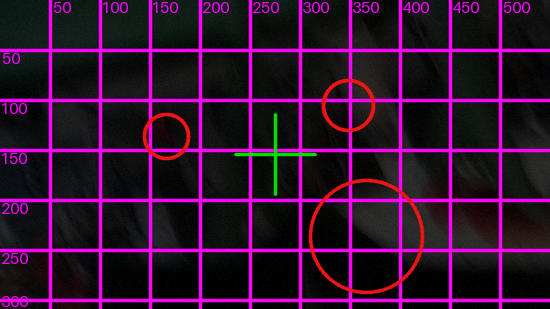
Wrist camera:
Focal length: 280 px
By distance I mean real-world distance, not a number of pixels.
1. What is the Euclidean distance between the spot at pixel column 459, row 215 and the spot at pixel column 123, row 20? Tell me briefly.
Estimated: 43.8 cm.
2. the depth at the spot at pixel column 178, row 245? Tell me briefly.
518.5 cm or so.
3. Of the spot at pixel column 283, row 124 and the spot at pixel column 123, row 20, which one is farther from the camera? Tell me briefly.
The spot at pixel column 283, row 124, I'd say.
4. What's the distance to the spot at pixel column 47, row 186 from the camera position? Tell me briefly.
It's roughly 303.0 cm from the lens.
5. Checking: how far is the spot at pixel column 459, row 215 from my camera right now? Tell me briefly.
Looks like 31.2 cm.
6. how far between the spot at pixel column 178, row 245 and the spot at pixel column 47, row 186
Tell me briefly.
It's about 261.7 cm.
